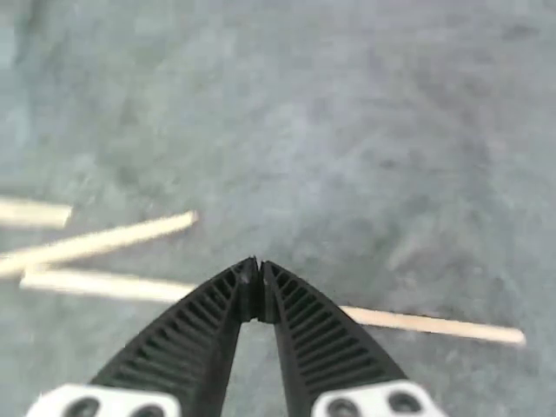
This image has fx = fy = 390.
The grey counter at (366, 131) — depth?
16.3 centimeters
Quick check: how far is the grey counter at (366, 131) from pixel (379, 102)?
1.4 centimeters
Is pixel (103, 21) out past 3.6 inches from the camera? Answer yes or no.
yes
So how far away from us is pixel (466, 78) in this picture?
17.0 centimeters
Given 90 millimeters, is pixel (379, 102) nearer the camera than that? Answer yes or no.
no
